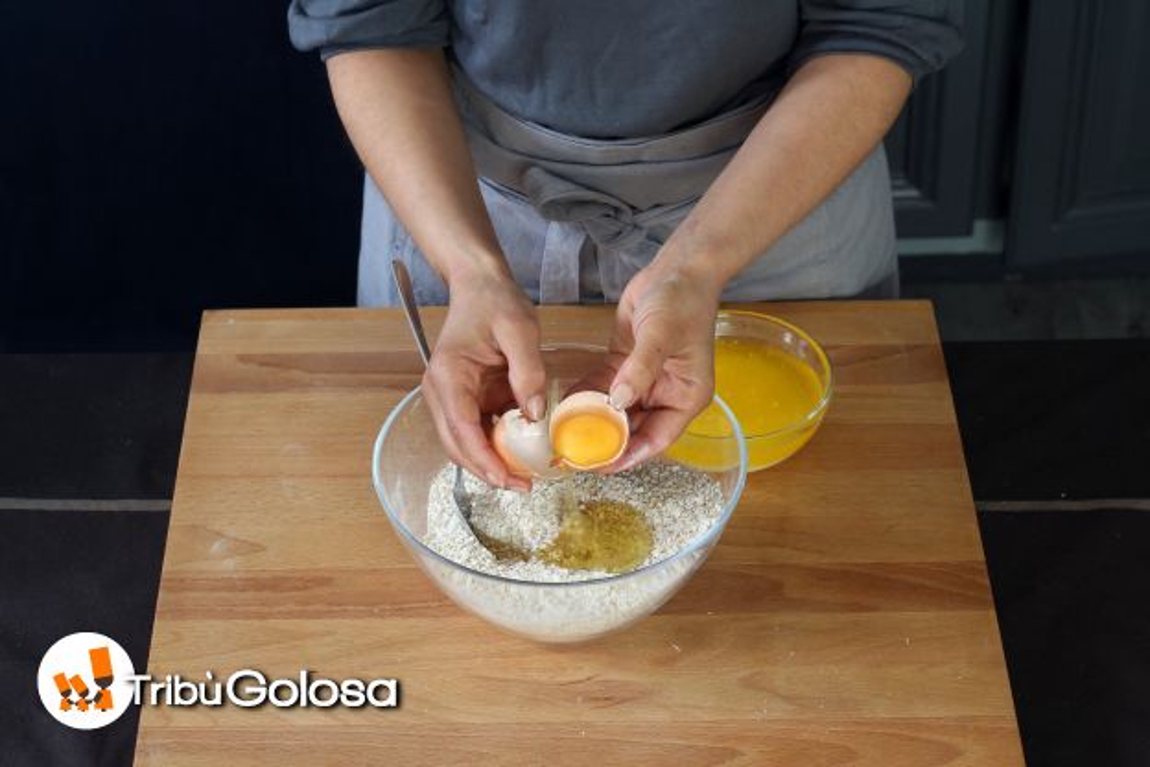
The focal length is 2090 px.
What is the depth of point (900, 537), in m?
1.27
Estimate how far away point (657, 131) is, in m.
1.45
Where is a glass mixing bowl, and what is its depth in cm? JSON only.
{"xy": [513, 596], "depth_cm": 113.4}
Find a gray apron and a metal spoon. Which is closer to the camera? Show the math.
Gray apron: at (631, 212), depth ~ 150.2 cm
Metal spoon: at (424, 354), depth ~ 132.8 cm
Compare the depths: 132.8 < 150.2
Answer: metal spoon
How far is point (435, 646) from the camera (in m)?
1.22
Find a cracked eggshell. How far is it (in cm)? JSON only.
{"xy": [594, 408], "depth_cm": 120.2}
